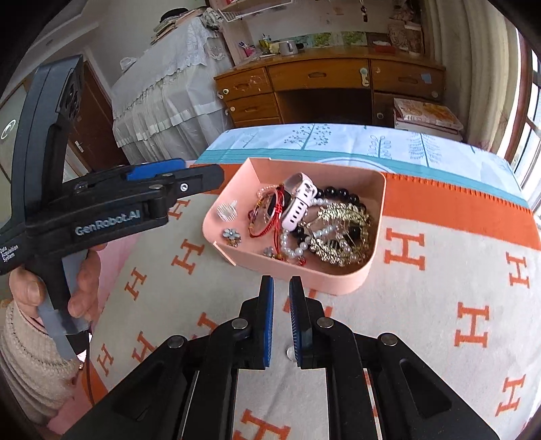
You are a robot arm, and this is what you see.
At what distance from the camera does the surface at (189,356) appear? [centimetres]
5.9 centimetres

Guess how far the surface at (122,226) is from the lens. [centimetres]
7.6 centimetres

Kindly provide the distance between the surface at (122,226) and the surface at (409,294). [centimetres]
22.2 centimetres

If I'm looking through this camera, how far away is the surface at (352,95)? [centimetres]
84.7 centimetres

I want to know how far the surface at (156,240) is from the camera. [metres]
0.300 metres

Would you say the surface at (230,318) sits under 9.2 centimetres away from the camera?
No

